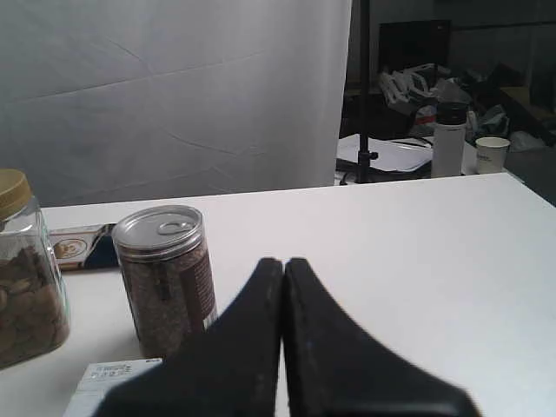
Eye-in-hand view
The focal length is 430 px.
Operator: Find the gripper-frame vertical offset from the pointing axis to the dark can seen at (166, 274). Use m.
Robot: down: 0.11 m
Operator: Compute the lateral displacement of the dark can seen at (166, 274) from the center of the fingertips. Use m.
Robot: left: 0.09 m
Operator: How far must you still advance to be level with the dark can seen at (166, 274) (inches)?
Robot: ~8 in
